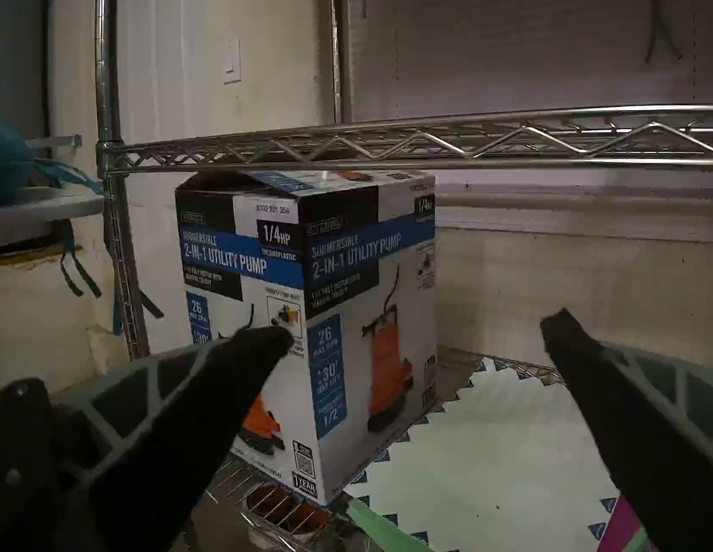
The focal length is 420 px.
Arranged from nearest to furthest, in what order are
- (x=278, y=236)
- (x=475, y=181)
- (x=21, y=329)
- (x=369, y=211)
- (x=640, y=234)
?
(x=278, y=236), (x=369, y=211), (x=640, y=234), (x=475, y=181), (x=21, y=329)

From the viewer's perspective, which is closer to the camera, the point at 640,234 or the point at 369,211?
the point at 369,211

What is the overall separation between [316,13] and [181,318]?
1.13m

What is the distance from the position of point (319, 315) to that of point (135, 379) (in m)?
0.31

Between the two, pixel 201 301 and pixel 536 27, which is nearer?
pixel 201 301

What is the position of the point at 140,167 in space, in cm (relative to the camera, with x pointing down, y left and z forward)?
(-10.5, 21.9, 41.3)

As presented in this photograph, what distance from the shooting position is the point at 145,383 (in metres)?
0.08

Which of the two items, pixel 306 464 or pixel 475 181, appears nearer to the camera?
pixel 306 464

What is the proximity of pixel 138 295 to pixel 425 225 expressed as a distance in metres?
0.37

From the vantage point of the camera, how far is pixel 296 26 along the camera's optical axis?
879 mm

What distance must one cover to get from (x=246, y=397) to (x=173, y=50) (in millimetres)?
1426

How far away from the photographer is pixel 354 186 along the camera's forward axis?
0.40 meters

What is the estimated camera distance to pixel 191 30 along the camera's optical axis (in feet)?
3.68

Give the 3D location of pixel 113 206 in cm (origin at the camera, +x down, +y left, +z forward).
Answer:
(-7.7, 28.3, 48.0)

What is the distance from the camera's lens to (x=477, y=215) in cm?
75.7

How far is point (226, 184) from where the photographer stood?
1.429ft

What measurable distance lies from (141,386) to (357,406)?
1.323 feet

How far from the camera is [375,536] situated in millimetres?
373

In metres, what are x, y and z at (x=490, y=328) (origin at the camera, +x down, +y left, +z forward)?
(0.108, -0.260, 0.804)

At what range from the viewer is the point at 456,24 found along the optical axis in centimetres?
74.7

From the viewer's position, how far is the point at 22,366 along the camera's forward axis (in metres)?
1.73

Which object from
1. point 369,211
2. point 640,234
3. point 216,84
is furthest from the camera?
point 216,84

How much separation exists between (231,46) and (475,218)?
77.8 centimetres
